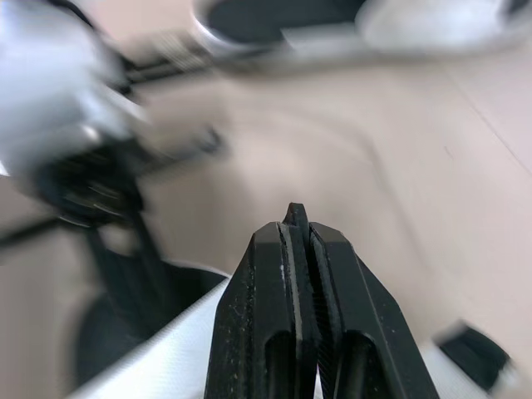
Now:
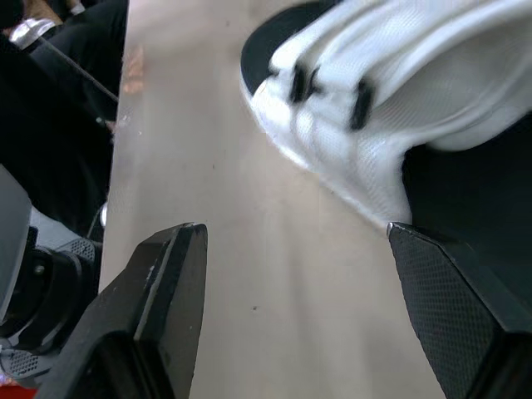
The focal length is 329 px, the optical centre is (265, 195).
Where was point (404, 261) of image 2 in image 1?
on the gripper
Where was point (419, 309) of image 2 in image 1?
on the gripper
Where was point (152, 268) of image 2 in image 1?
on the gripper
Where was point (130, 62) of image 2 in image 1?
out of view
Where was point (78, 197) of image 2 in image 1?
out of view
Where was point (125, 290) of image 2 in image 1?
on the gripper
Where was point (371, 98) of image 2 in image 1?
out of view
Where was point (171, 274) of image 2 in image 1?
on the gripper
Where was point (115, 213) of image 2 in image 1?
out of view
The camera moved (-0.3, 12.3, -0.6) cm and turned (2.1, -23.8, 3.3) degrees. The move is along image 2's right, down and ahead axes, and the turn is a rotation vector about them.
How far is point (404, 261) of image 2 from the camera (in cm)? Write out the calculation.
In image 1: it moves with the camera, so can't triangulate
Depth ≈ 9.2 cm
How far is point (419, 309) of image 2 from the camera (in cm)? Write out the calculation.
In image 1: it moves with the camera, so can't triangulate
Depth ≈ 8.3 cm
